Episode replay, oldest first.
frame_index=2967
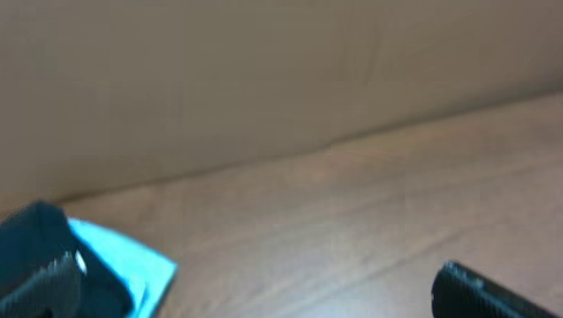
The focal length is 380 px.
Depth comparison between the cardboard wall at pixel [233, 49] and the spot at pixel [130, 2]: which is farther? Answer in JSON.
{"result": "cardboard wall at pixel [233, 49]"}
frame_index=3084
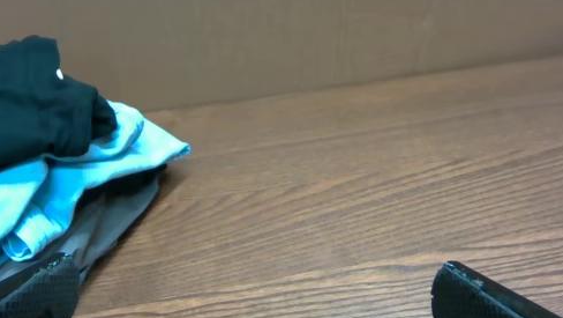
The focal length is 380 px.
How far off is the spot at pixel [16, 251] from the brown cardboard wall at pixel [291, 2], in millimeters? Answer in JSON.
{"result_mm": 460}
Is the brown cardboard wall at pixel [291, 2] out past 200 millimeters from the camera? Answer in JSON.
{"result": true}
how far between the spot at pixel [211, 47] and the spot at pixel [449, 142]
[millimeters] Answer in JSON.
{"result_mm": 355}
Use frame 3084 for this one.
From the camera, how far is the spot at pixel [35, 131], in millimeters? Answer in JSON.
{"result_mm": 247}
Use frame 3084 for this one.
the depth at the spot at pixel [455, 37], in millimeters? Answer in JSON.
{"result_mm": 636}
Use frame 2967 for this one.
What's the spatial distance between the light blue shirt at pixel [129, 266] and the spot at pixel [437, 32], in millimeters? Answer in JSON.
{"result_mm": 618}
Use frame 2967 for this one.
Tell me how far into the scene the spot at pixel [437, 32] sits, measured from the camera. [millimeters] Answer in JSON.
{"result_mm": 644}
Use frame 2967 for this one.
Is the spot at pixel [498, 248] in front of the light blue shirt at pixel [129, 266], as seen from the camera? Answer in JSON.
{"result": false}
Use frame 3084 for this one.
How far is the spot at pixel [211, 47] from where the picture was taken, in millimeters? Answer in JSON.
{"result_mm": 557}
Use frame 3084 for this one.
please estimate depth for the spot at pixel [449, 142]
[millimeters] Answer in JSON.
{"result_mm": 467}
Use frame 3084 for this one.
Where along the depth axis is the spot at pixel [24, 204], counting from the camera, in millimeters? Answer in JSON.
{"result_mm": 241}
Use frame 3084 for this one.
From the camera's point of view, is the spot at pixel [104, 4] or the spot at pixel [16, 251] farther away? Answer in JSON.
{"result": "spot at pixel [104, 4]"}
